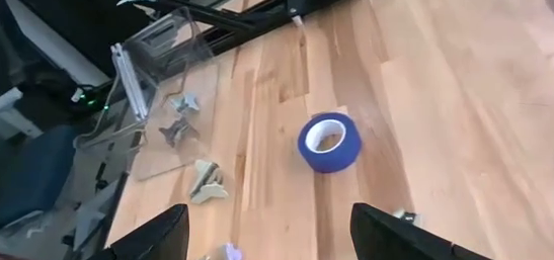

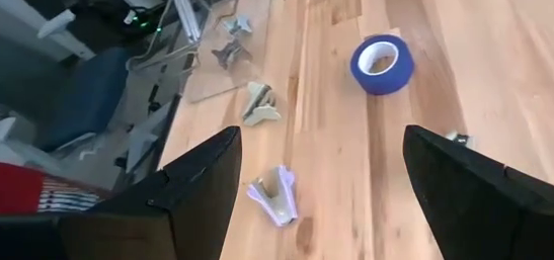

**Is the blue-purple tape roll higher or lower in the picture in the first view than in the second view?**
Lower.

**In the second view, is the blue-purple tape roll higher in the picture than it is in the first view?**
Yes.

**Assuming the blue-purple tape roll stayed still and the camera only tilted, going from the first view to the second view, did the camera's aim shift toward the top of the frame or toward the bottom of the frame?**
Toward the bottom of the frame.

